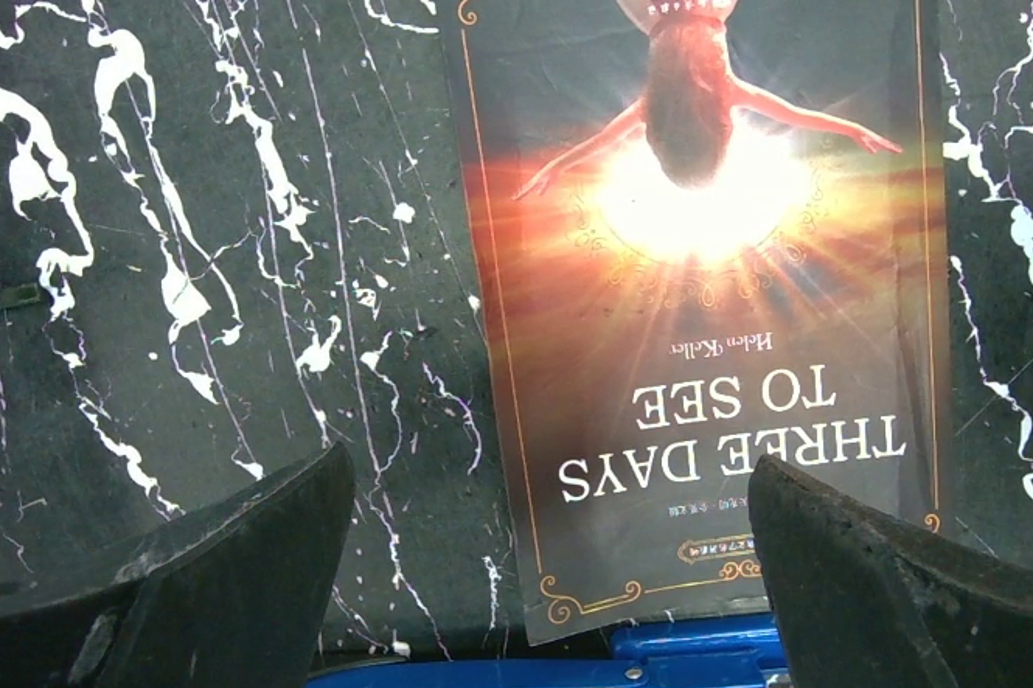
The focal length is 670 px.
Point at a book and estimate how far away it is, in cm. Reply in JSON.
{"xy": [702, 156], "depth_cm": 19.9}
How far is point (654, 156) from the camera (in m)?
0.20
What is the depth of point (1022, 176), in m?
0.21
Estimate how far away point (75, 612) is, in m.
0.06
